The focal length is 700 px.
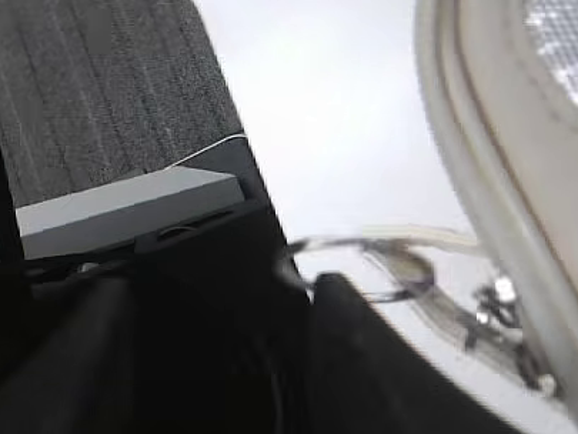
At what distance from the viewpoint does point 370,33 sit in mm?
270

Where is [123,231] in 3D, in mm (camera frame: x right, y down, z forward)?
(-165, 15, 687)

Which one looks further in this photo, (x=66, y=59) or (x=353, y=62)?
(x=66, y=59)

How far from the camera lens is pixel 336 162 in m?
0.273

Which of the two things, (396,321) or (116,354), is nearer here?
(116,354)

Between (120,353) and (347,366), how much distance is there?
0.035 metres

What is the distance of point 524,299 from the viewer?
11.8 cm

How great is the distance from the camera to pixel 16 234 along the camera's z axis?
46.2 cm

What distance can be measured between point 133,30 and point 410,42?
976mm

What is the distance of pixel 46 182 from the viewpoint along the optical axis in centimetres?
122.4

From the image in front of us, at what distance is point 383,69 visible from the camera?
0.268 meters

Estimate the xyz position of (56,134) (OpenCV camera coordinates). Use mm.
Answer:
(-415, -146, 1217)

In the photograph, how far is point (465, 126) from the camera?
12.2 cm

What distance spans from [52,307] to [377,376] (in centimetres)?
45.4

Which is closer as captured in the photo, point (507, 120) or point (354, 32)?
point (507, 120)

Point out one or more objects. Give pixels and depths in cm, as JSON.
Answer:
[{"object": "zipper", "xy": [483, 307], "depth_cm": 25.4}]

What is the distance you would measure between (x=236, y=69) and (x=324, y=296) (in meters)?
0.195

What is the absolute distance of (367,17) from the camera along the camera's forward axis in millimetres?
271
